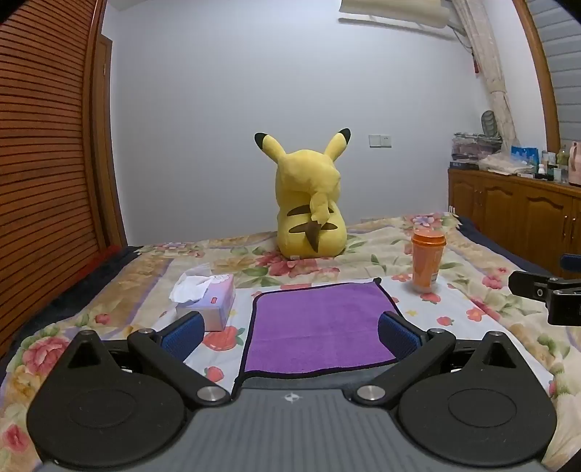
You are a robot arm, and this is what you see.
[INFO] camera range to the flowered bedspread at (472, 290): 554 mm
[INFO] point-to-point distance point (162, 48)–point (242, 151): 1070 mm
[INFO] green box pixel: No green box in this image
[INFO] depth at the orange cup: 530 mm
[INFO] point (191, 459) z distance from camera: 39 mm
[INFO] yellow plush pixel: (308, 203)
